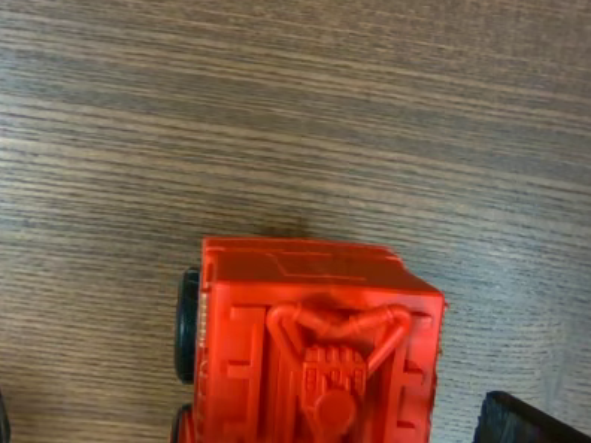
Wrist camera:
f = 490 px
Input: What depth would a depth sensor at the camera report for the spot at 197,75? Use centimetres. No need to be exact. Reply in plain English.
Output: I'd say 15 centimeters.
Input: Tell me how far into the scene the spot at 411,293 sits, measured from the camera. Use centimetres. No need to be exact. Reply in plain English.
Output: 9 centimeters.
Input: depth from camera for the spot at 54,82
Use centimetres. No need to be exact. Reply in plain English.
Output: It's about 14 centimeters away.
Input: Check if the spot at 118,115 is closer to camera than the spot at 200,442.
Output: No.
